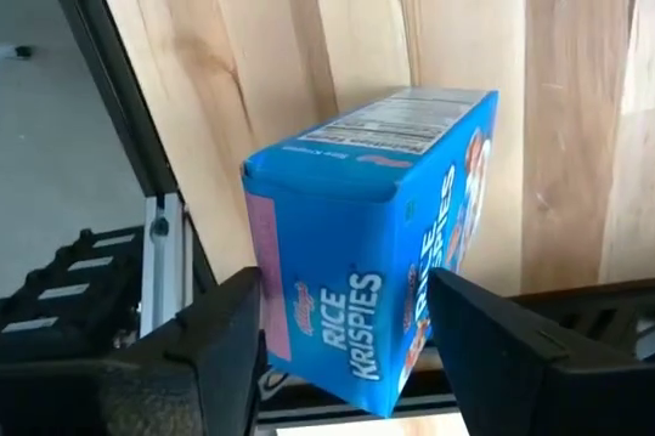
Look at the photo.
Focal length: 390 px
Question: Where along the depth axis is the blue cereal box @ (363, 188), counting from the camera in metres?
Answer: The camera is 0.079 meters from the blue cereal box.

